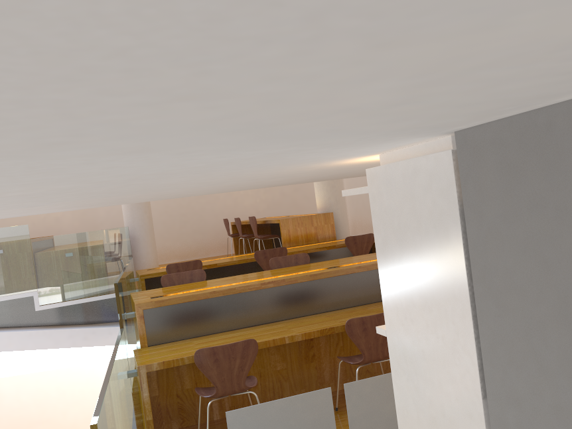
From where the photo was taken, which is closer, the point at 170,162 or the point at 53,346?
the point at 170,162

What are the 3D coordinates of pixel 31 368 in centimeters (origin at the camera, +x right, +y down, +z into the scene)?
(-441, 267, 1031)

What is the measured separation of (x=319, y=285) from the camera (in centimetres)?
455

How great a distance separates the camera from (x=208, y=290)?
4.34 metres

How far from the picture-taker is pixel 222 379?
3523 mm

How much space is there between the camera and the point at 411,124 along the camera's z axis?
782 mm

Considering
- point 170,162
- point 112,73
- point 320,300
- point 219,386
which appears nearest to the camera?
point 112,73

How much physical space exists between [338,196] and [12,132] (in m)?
8.06

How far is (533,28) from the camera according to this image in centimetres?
35

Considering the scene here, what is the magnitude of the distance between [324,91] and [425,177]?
25.8 inches

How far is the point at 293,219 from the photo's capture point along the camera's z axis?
781 cm

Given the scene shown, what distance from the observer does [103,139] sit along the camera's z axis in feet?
1.89

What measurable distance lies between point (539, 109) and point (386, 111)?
28 cm

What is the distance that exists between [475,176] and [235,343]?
278 cm

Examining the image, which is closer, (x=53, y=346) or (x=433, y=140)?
(x=433, y=140)

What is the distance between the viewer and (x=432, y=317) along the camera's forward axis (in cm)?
112

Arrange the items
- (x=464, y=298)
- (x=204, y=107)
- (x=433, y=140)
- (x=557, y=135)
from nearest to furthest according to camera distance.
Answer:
(x=204, y=107), (x=557, y=135), (x=464, y=298), (x=433, y=140)

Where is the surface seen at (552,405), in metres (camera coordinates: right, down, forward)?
(0.38, 0.27, 0.83)

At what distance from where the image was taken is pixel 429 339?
1143mm

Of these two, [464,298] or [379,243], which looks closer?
[464,298]

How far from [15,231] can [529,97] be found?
693 cm

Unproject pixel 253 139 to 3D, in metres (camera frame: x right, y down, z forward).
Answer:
(-0.04, -0.09, 0.73)

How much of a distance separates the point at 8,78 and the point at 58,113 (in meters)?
0.11
